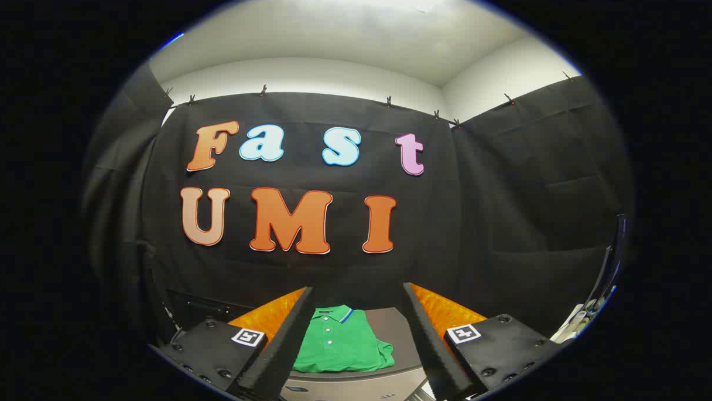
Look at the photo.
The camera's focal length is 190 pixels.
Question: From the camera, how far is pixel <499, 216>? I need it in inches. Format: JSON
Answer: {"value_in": 38.0}

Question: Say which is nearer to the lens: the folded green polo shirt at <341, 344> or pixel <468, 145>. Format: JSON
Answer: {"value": "folded green polo shirt at <341, 344>"}

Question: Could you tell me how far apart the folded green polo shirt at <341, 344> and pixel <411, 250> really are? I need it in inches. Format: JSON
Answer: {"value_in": 30.3}

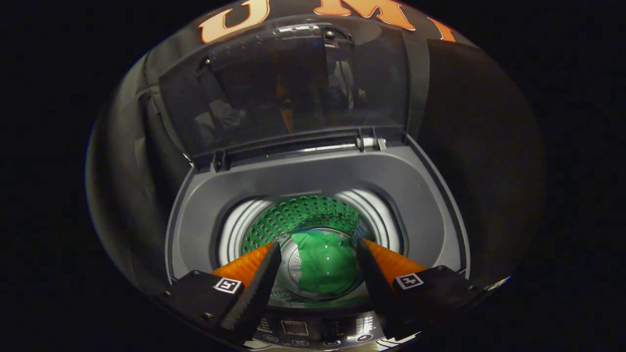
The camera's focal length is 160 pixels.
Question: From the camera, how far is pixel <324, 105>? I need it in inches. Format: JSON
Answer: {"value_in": 7.4}

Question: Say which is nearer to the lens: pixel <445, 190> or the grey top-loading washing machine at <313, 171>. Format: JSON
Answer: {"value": "pixel <445, 190>"}

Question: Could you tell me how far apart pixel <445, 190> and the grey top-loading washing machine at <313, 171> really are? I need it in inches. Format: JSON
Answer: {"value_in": 7.2}

